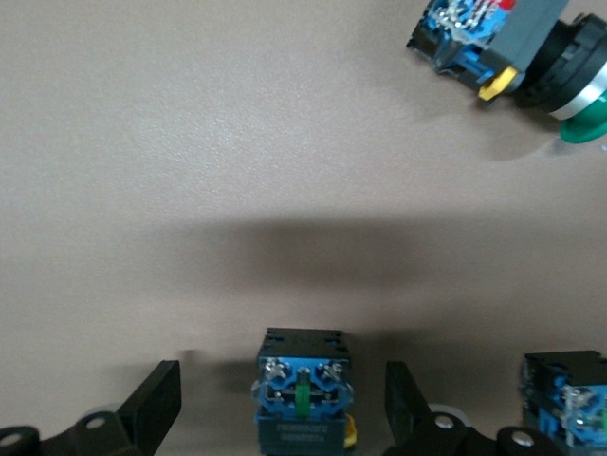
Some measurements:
Question: What's the camera's distance to the point at (x=472, y=294)?
Answer: 16.1 centimetres

Question: What is the depth value of the black-and-blue button at (x=302, y=385)? Answer None if you can't see it.
Answer: 13.4 centimetres

Question: How much is the distance from the point at (x=538, y=408) to the point at (x=285, y=175)?
Answer: 14.5 centimetres

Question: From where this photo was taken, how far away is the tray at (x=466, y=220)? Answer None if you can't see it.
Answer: None

